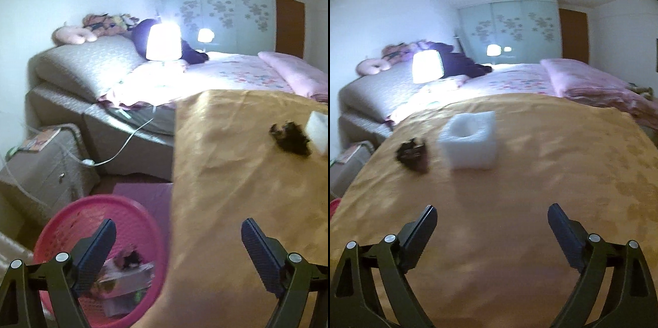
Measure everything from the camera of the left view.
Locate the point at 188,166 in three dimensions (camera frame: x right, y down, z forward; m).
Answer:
(0.031, 0.003, 0.230)

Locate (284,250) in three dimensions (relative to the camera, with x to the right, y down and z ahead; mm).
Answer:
(59, 42, 66)

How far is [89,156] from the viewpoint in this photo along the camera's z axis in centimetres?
99.7

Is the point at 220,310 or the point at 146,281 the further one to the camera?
the point at 146,281

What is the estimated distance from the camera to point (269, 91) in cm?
41.9

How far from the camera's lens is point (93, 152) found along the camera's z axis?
979 mm

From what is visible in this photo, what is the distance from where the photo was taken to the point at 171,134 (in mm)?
849

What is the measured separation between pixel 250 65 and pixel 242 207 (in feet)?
5.273

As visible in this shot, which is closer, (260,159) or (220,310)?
(220,310)

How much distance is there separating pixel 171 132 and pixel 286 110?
57.7cm

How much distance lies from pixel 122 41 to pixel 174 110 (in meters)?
1.038

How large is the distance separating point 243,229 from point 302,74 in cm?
114.8

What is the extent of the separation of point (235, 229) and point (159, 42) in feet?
2.760

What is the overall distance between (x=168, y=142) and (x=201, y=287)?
749mm

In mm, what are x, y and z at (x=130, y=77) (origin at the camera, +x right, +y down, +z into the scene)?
(-227, -566, 1066)

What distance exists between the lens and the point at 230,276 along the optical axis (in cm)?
11.5

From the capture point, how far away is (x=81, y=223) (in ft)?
0.909

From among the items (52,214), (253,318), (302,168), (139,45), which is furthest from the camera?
(139,45)

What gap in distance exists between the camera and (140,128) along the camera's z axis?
863mm

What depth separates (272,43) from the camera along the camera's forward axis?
243.7 cm

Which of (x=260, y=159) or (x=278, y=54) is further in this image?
(x=278, y=54)

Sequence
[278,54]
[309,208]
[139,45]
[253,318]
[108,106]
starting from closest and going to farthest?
[253,318] < [309,208] < [108,106] < [139,45] < [278,54]

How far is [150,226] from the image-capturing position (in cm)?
22.2
